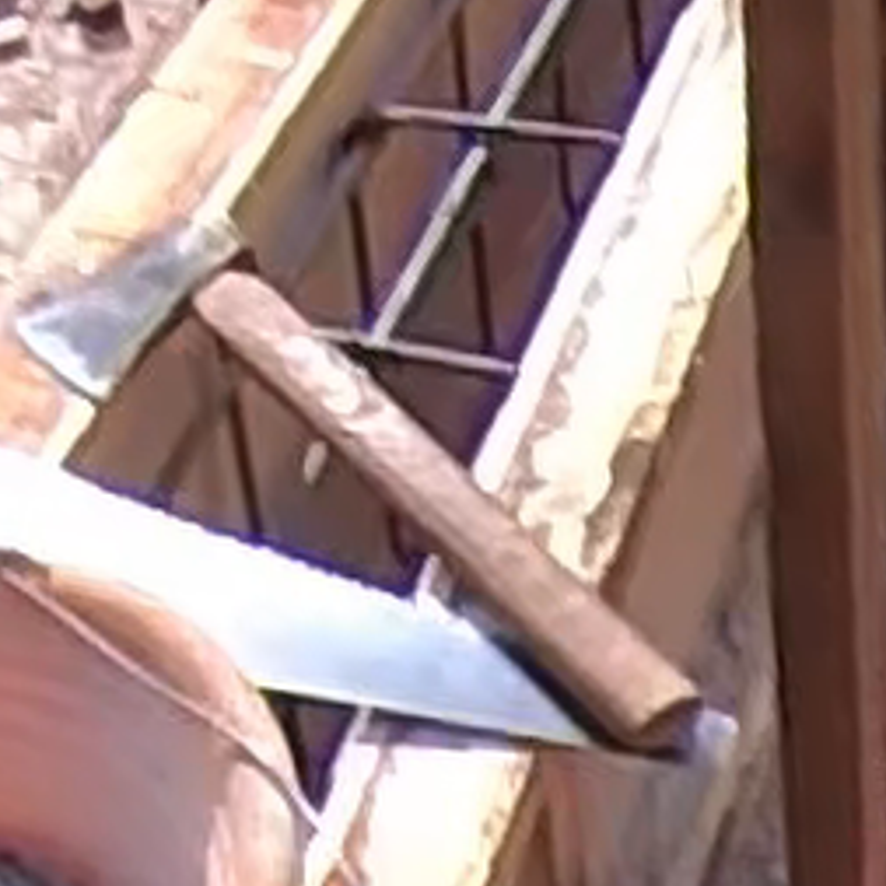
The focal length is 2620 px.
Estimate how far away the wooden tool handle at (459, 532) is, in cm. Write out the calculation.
Endpoints: (211, 278), (680, 747)
True span ≈ 26.0 cm
Apparent span = √((680 - 211)² + (747 - 278)²) = 663 px
Depth = focal length · true span / apparent span = 2620 · 26.0 / 663 = 102.7 cm
